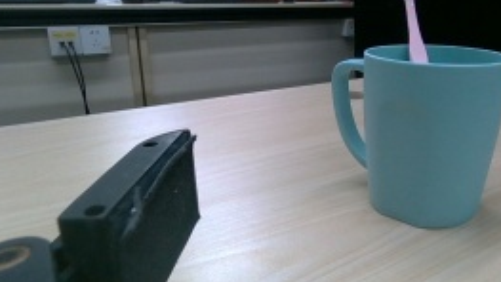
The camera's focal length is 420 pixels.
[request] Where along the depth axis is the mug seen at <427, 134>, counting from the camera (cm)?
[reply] 22.7cm
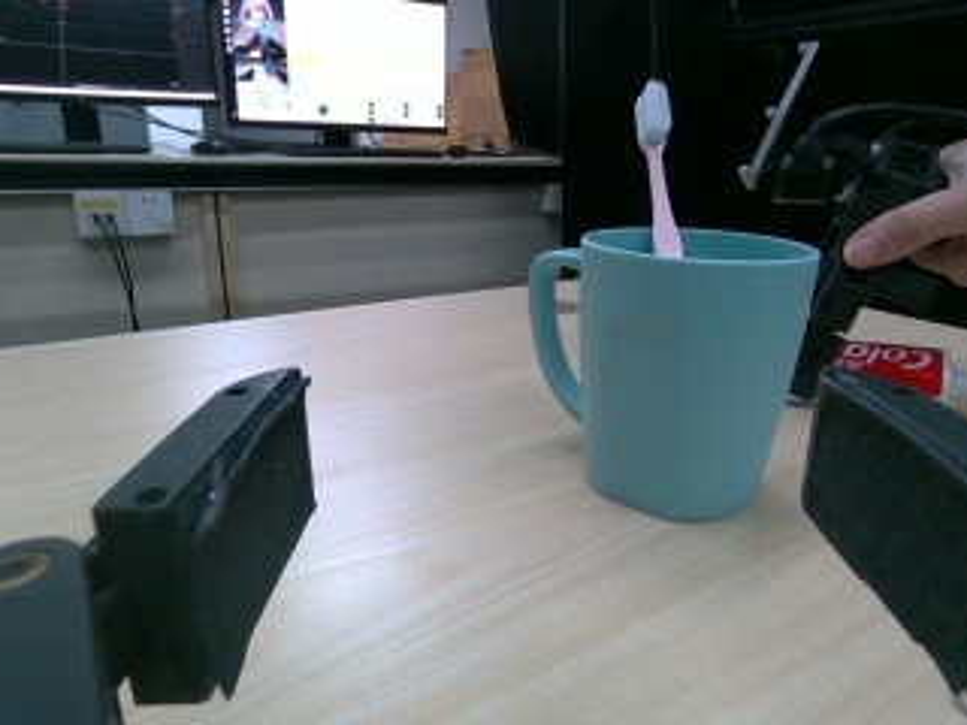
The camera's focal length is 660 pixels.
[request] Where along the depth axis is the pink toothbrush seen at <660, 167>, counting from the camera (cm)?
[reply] 29.3cm
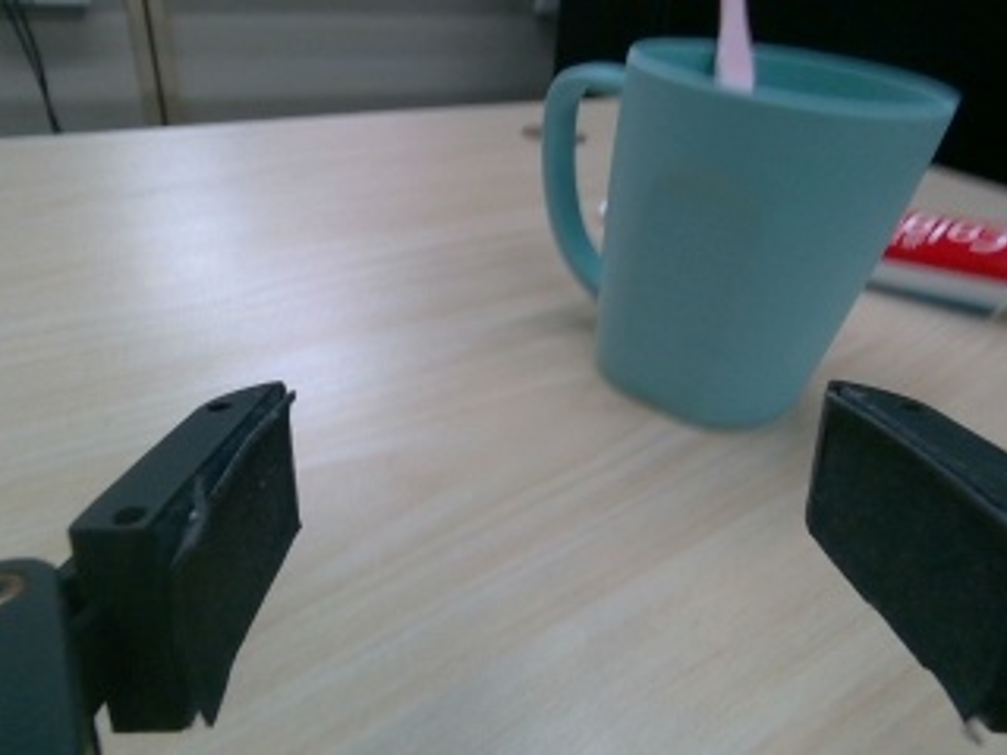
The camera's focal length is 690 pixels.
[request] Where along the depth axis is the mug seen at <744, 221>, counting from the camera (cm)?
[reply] 17.4cm
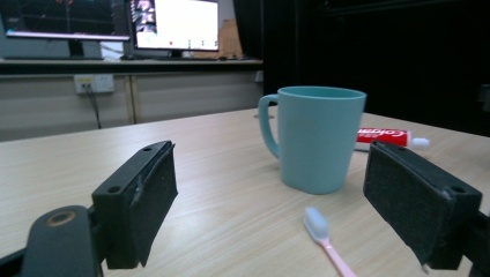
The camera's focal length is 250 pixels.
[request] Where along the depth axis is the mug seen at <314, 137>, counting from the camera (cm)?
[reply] 23.4cm
